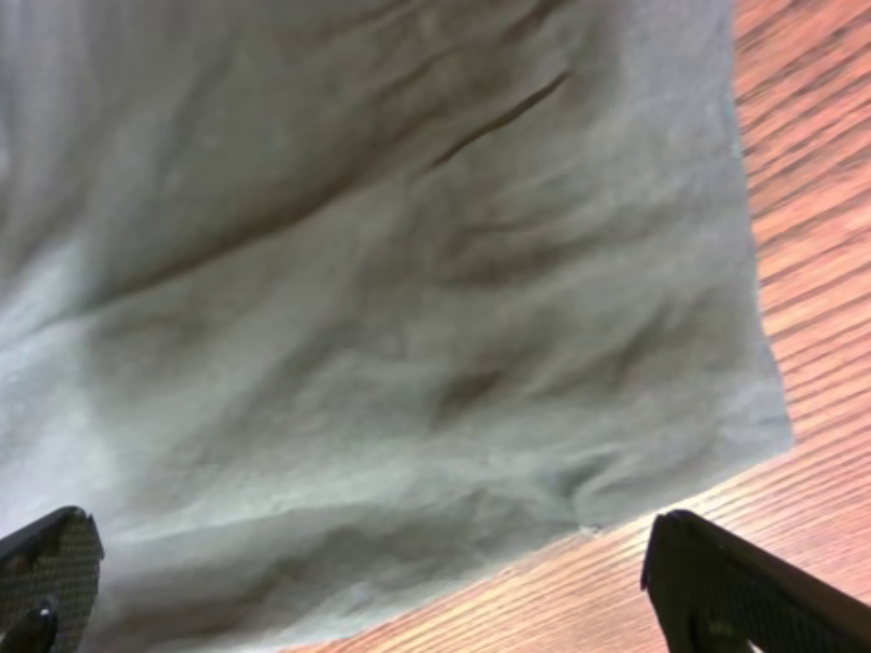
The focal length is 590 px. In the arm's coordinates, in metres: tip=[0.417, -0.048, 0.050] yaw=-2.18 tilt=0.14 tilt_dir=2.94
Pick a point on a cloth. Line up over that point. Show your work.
Cloth: pixel (278, 271)
Where the gripper would land: (360, 344)
Gap right in the picture ~ -0.018 m
Gap up in the picture ~ 0.020 m
Picture right, in the arm's axes = (cos(yaw), sin(yaw)) = (cos(-2.18), sin(-2.18)) = (-0.572, -0.820)
Picture up, in the arm's axes = (-sin(yaw), cos(yaw)) = (0.820, -0.572)
Move = gap right * picture right + gap up * picture up = -0.018 * (-0.572, -0.820) + 0.020 * (0.820, -0.572) = (0.027, 0.003) m
New position = tip + move = (0.417, -0.048) + (0.027, 0.003) = (0.444, -0.045) m
Length of the move = sqrt(0.027**2 + 0.003**2) = 0.027 m
Lined up before the move (within 0.02 m)? 0.027 >= 0.02, so no
